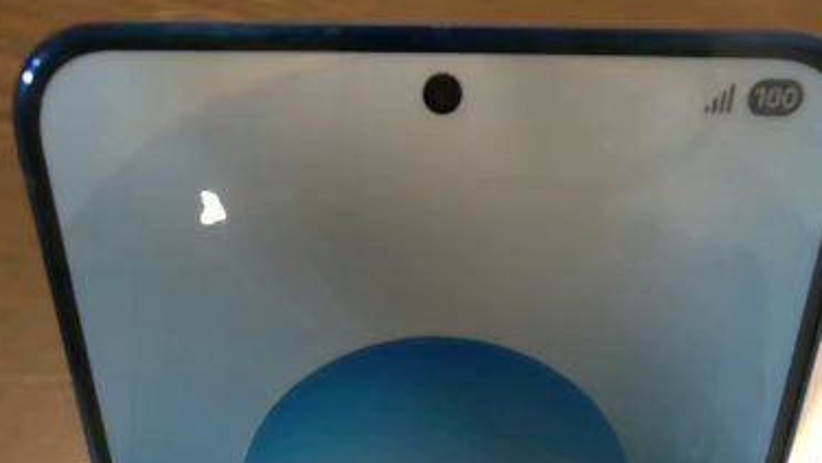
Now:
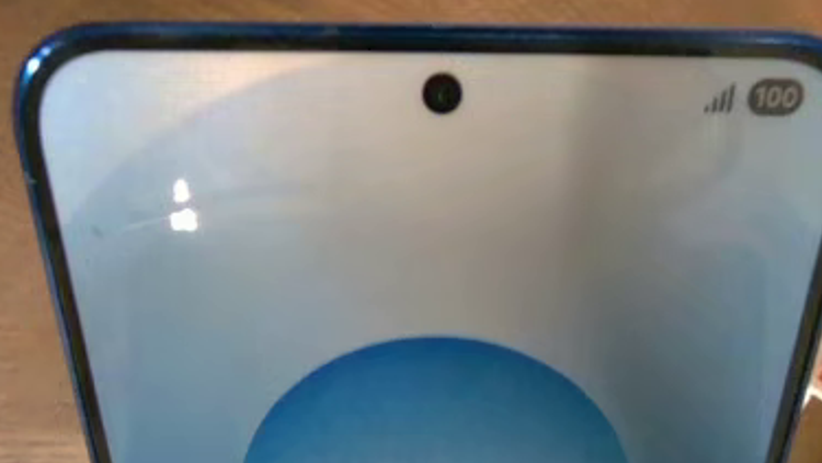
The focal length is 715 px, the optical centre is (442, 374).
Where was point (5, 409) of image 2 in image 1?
out of view
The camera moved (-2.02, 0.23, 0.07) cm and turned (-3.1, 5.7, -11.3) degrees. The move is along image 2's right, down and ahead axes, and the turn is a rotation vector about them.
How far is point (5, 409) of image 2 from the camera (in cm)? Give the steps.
Match in image 1: out of view, so can't triangulate
Depth by eye ≈ 20.7 cm
